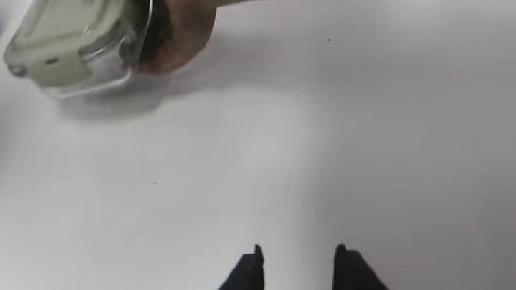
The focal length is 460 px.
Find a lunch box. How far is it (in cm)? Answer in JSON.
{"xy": [70, 36], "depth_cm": 38.3}
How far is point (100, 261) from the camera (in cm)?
36.5
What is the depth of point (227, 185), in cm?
40.8
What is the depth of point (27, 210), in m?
0.392
